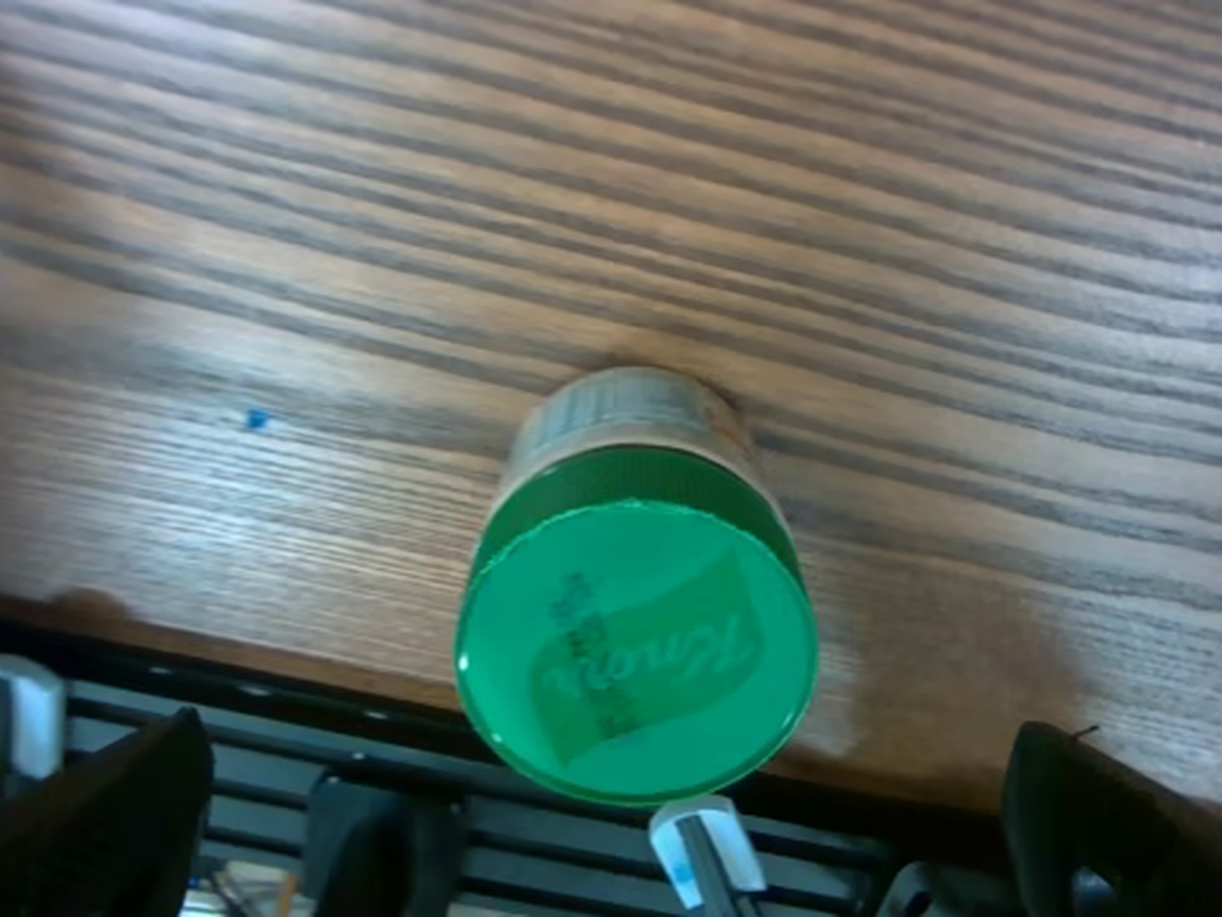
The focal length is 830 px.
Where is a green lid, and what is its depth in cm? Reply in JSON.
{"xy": [632, 638], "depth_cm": 14.6}
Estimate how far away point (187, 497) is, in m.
0.231
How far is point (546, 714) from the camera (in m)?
0.152
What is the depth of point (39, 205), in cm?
20.2
